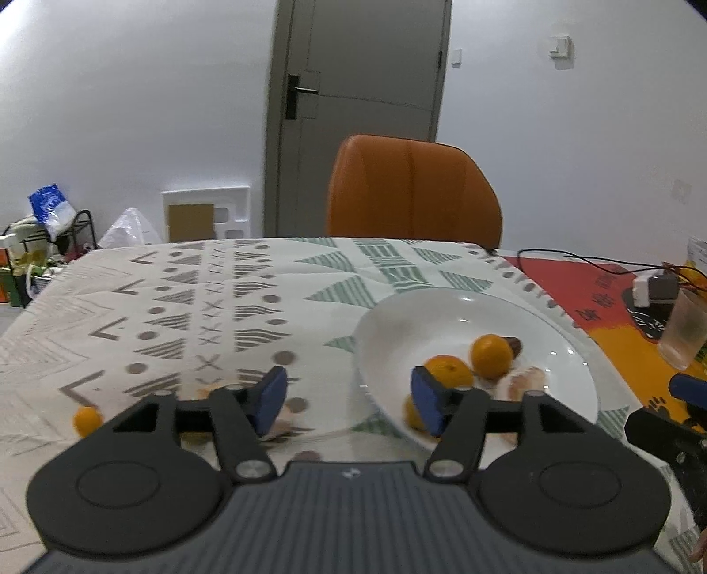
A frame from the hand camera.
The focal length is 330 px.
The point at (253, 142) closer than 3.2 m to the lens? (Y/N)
Y
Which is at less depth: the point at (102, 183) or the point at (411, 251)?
point at (411, 251)
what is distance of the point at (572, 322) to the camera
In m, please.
0.33
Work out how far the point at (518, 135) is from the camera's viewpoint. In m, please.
1.03
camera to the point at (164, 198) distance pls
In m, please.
1.42
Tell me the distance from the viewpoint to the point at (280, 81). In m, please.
1.30
